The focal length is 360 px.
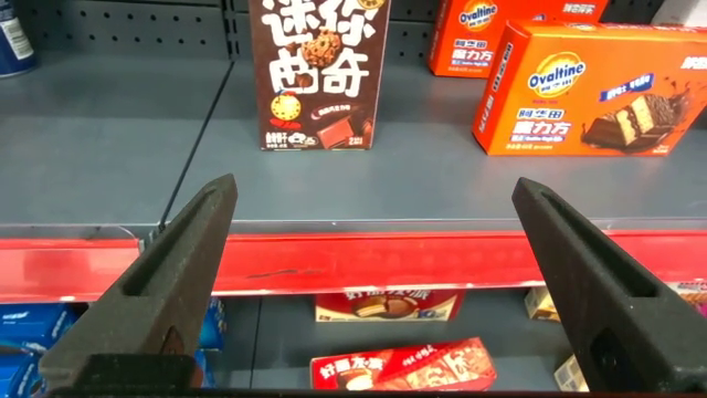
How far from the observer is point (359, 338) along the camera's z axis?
63.4 centimetres

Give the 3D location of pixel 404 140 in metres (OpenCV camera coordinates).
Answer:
(0.048, -0.054, 0.326)

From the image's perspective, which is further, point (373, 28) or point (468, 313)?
point (468, 313)

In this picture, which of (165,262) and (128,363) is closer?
(128,363)

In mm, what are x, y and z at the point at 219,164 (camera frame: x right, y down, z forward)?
(-103, -28, 279)

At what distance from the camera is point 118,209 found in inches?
9.15

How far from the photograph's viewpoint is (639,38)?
0.868 feet

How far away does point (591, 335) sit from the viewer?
8.3cm

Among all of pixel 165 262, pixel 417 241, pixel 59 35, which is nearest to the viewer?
pixel 165 262

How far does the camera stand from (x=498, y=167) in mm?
304

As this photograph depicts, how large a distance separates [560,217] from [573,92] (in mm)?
237

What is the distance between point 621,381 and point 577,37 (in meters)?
0.267

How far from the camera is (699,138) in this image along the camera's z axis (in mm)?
364

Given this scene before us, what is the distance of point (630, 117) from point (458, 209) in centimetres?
18.7

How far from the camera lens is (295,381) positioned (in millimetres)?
576

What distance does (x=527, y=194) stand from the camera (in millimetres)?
116

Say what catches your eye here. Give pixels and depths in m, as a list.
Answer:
- brown cookie box (320,72): 0.272 m

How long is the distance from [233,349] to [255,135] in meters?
0.439
